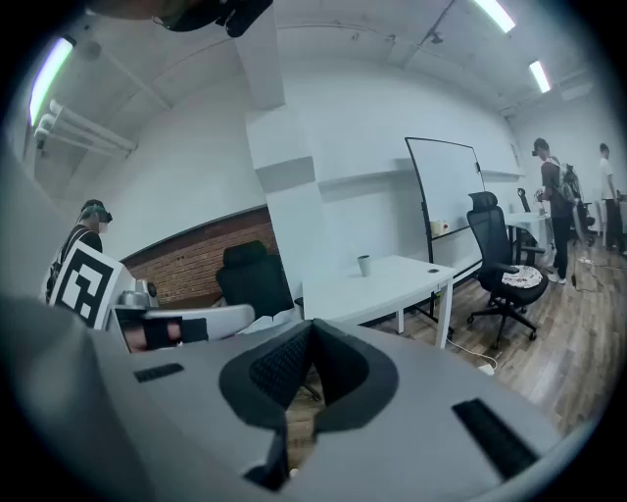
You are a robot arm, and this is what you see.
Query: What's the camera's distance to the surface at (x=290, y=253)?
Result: 1.105m
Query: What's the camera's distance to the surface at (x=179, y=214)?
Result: 1.057m
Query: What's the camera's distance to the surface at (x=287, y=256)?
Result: 1.106m
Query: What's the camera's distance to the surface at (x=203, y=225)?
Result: 1.146m
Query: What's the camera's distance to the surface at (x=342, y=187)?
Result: 1.255m
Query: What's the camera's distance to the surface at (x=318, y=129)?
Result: 1.060m
